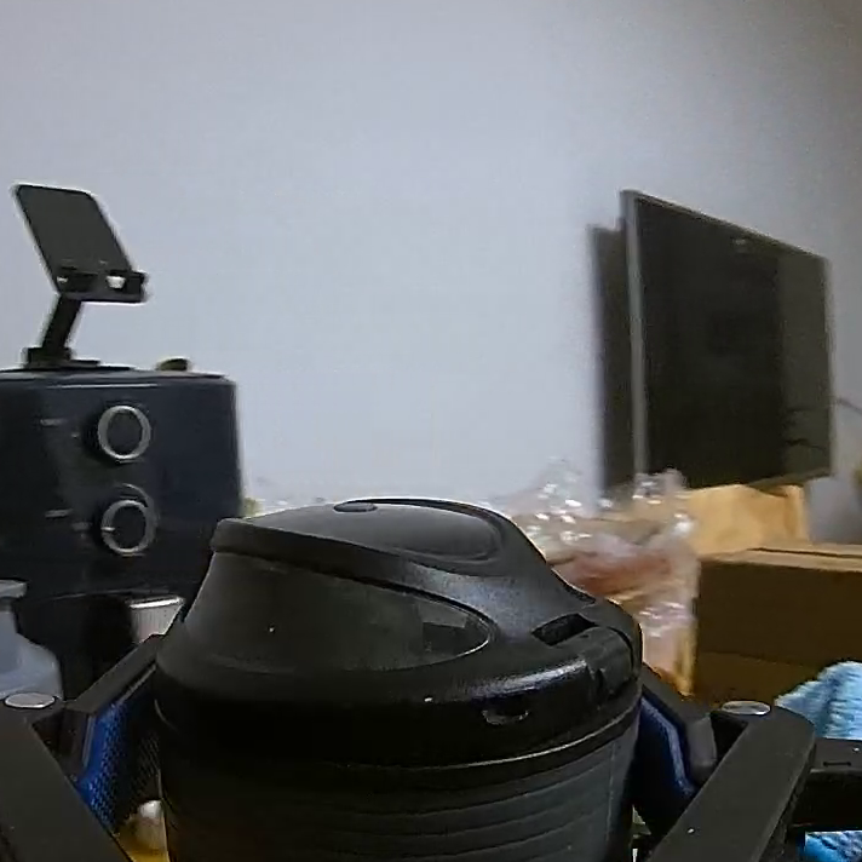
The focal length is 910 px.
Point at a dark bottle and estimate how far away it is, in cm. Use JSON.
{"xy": [396, 702], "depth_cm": 8.8}
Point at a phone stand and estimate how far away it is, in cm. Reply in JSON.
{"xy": [78, 254], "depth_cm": 54.3}
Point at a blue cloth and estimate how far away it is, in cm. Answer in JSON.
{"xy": [844, 702], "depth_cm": 23.8}
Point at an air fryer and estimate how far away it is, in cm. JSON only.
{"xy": [52, 484], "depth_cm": 49.7}
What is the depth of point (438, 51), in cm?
130.4
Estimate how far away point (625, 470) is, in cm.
162.0
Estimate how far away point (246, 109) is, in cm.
108.5
